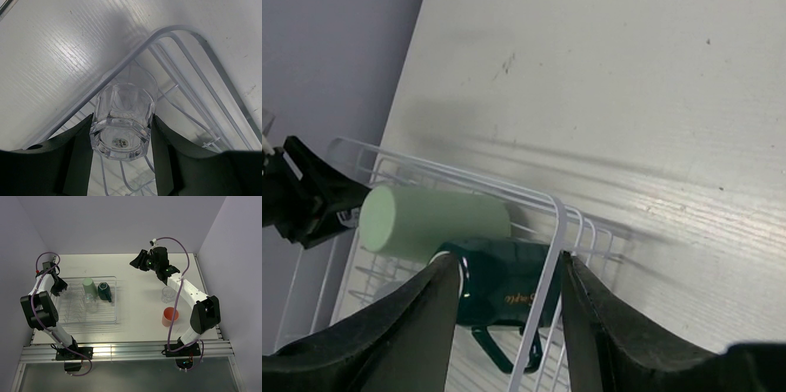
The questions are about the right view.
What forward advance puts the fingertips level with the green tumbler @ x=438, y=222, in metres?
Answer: 0.175
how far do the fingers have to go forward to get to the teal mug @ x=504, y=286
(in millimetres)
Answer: 101
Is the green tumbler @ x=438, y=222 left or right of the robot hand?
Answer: left
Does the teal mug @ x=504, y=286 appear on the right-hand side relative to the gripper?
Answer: no
